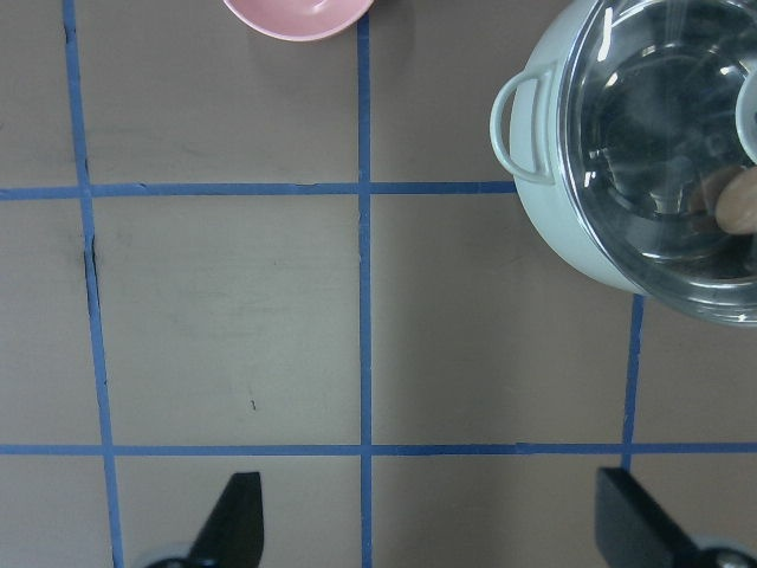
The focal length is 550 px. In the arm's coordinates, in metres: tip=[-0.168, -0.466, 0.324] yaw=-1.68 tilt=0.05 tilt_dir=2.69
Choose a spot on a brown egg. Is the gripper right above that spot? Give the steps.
Brown egg: at (737, 201)
Where the gripper would land: (402, 295)
Error right in the picture ≈ 0.243 m
Error up in the picture ≈ 0.079 m
Picture right, in the arm's axes = (cos(yaw), sin(yaw)) = (cos(-1.68), sin(-1.68)) = (-0.109, -0.994)
Picture up, in the arm's axes = (-sin(yaw), cos(yaw)) = (0.994, -0.109)
Move = error right × picture right + error up × picture up = 0.243 × (-0.109, -0.994) + 0.079 × (0.994, -0.109) = (0.052, -0.250) m
New position = tip + move = (-0.168, -0.466) + (0.052, -0.250) = (-0.116, -0.716) m
Distance to move = √(0.052² + (-0.250)²) = 0.255 m
Lined up (within 0.02 m)? 0.255 ≥ 0.02, so no
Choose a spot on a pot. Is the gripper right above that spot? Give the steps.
Pot: at (634, 117)
Where the gripper would land: (402, 295)
Error right in the picture ≈ 0.176 m
Error up in the picture ≈ 0.143 m
Picture right, in the arm's axes = (cos(yaw), sin(yaw)) = (cos(-1.68), sin(-1.68)) = (-0.109, -0.994)
Picture up, in the arm's axes = (-sin(yaw), cos(yaw)) = (0.994, -0.109)
Move = error right × picture right + error up × picture up = 0.176 × (-0.109, -0.994) + 0.143 × (0.994, -0.109) = (0.123, -0.191) m
New position = tip + move = (-0.168, -0.466) + (0.123, -0.191) = (-0.045, -0.657) m
Distance to move = √(0.123² + (-0.191)²) = 0.227 m
Lined up (within 0.02 m)? 0.227 ≥ 0.02, so no
